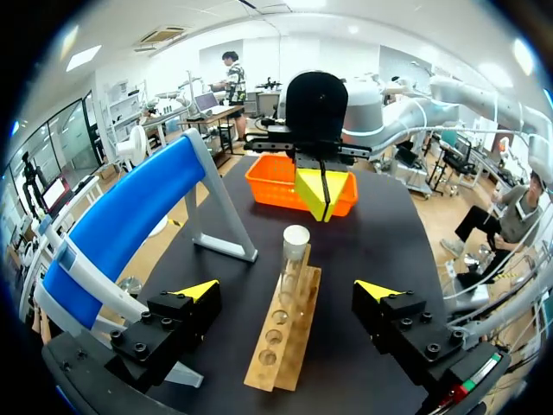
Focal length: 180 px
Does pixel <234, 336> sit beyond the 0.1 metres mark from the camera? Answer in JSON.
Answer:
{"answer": true}
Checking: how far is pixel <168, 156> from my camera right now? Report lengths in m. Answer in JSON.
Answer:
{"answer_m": 0.185}
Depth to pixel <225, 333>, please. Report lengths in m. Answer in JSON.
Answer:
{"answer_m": 0.265}
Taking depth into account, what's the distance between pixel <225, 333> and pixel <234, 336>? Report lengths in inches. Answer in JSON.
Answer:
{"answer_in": 0.7}
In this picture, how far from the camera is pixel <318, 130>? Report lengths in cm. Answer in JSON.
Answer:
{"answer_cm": 19.1}
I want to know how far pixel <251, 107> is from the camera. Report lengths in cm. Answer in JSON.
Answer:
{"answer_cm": 419.4}
